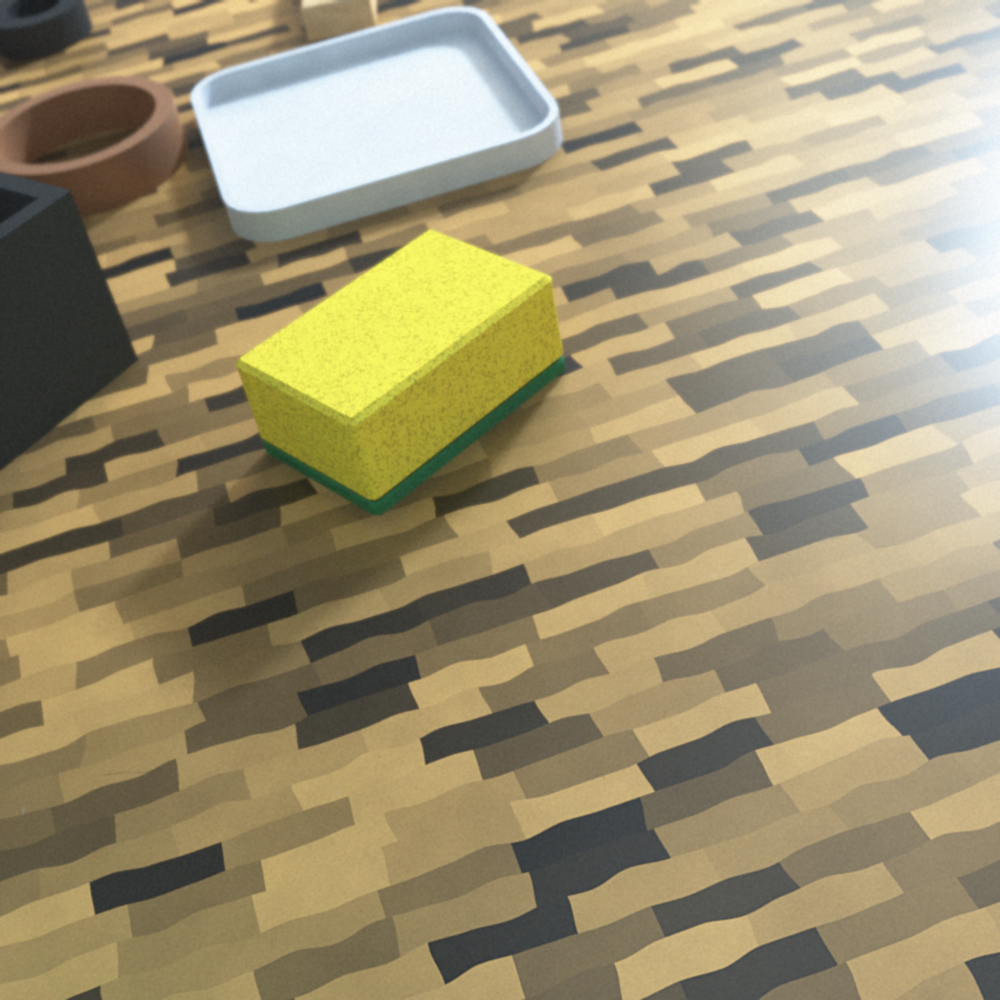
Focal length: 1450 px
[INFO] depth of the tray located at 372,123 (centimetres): 67
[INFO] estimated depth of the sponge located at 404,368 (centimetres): 46
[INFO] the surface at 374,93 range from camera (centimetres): 70
